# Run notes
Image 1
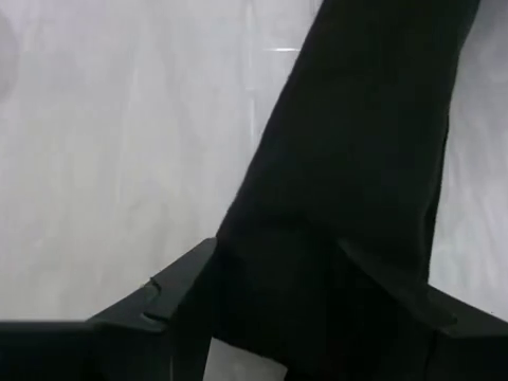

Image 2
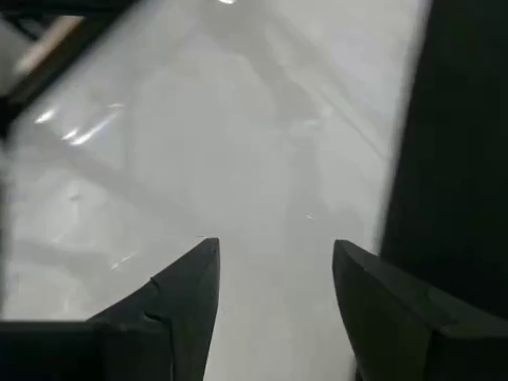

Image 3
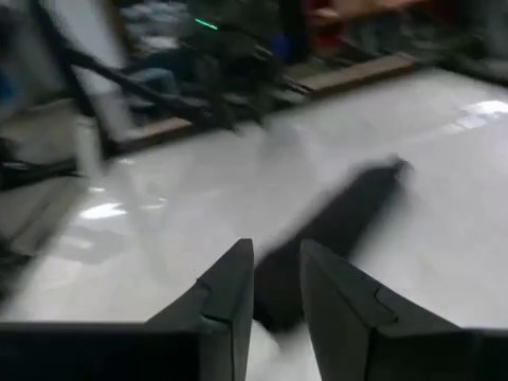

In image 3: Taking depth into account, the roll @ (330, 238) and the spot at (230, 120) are 0.29m apart.
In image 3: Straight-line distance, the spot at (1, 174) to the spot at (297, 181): 0.65m.
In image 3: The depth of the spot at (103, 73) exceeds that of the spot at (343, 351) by 0.62m.
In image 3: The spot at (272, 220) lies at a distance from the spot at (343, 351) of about 0.33m.
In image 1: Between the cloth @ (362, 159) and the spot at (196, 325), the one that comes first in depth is the spot at (196, 325).
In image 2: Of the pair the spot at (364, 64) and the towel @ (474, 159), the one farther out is the spot at (364, 64).
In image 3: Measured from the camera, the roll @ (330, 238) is 0.31m away.
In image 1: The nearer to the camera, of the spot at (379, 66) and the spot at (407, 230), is the spot at (407, 230).
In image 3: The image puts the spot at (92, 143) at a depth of 0.68m.
